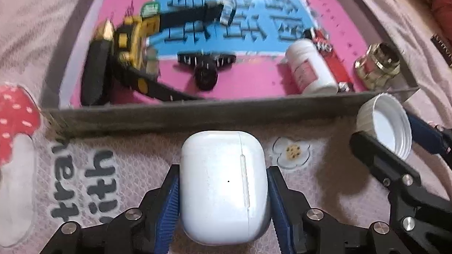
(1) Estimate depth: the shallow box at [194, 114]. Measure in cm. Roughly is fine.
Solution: 13 cm
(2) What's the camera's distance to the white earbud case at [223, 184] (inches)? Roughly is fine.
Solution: 4 in
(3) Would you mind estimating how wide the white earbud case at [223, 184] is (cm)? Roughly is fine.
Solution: 4 cm
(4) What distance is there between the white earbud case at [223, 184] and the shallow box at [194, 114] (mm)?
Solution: 47 mm
